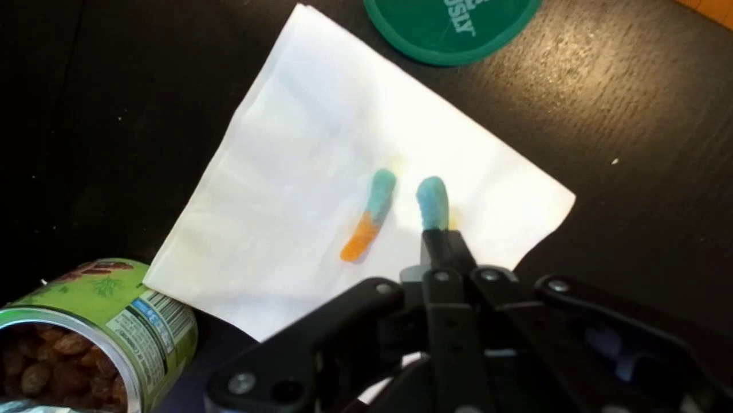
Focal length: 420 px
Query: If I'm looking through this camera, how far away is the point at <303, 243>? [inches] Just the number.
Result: 9.0
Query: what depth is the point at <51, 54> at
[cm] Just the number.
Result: 21.4
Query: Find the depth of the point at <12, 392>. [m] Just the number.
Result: 0.209
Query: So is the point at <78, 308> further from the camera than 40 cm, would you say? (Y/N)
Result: N.
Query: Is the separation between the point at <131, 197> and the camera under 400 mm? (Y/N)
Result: Y.
